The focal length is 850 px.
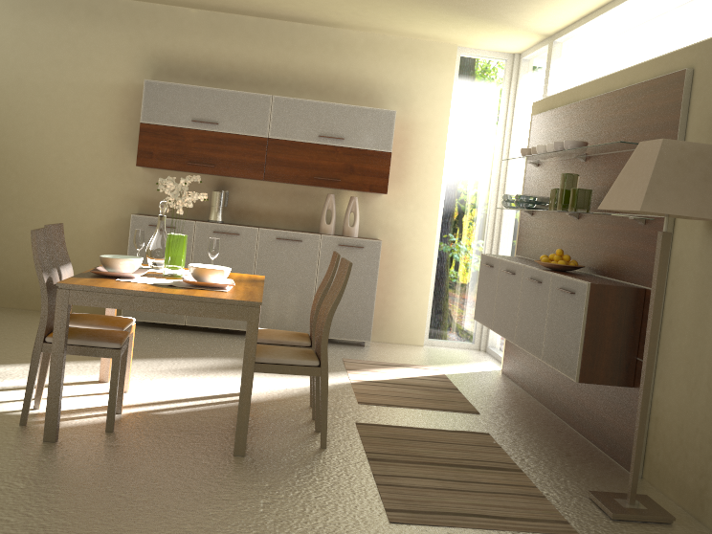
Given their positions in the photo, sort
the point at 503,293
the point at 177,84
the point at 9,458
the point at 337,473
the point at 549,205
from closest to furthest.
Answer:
the point at 9,458 < the point at 337,473 < the point at 549,205 < the point at 503,293 < the point at 177,84

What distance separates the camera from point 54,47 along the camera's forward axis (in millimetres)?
7880

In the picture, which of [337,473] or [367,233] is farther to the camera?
[367,233]

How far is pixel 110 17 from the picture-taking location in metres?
7.91

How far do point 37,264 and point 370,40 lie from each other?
4.69m

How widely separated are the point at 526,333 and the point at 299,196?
3208 millimetres

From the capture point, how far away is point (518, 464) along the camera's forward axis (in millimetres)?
4703

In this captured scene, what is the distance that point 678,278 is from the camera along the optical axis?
4.49m

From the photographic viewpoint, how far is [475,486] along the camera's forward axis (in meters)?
4.23

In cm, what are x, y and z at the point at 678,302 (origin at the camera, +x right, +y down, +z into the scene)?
(171, 19, 447)

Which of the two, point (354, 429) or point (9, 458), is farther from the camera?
point (354, 429)

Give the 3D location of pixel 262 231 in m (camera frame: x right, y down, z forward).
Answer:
(-0.86, -0.33, 7.86)

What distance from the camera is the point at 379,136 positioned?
7.90 m

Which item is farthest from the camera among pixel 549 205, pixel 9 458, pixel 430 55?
pixel 430 55

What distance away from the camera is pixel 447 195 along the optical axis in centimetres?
847

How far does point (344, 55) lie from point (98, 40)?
2.31m

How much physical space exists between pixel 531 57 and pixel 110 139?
4.06m

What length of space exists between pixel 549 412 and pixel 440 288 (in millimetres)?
2650

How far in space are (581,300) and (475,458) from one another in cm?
107

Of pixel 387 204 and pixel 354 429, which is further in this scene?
pixel 387 204

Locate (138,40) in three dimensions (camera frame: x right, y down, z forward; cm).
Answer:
(-204, -212, 795)

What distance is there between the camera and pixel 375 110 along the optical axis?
7872mm

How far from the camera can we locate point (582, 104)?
19.9 ft
